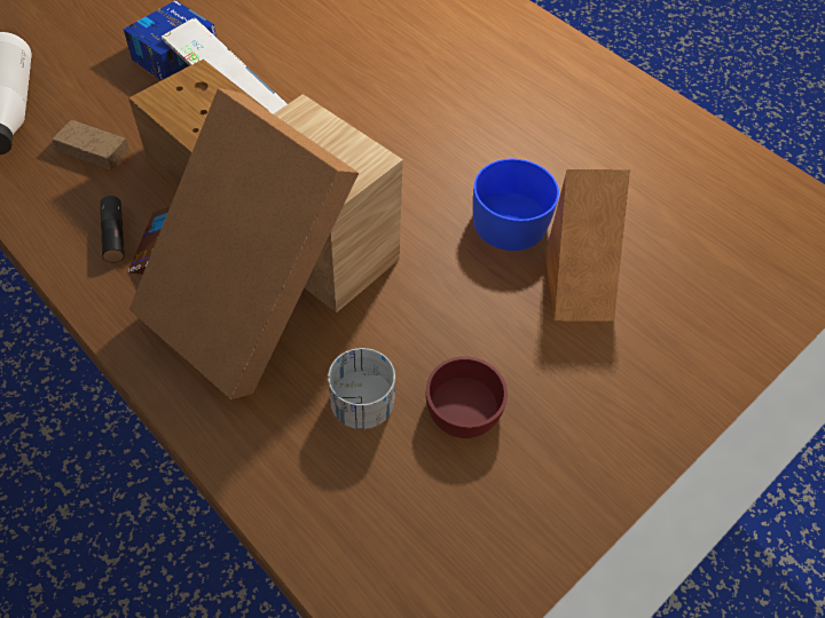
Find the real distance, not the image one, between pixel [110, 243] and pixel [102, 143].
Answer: ~13.0 centimeters
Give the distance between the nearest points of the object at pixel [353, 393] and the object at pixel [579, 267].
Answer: ~15.6 centimeters
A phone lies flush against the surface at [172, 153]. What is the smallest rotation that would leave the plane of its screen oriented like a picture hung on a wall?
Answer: ~0°
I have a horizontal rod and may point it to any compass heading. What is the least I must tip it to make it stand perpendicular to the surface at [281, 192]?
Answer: ~39°
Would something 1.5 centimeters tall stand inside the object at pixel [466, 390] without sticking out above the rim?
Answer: Yes
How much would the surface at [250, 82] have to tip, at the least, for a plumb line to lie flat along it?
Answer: ~74°
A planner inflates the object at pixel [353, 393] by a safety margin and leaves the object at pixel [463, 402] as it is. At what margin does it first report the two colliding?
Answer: ~2.4 centimeters
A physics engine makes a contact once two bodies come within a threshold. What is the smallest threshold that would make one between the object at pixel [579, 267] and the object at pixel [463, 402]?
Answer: ~8.8 centimeters
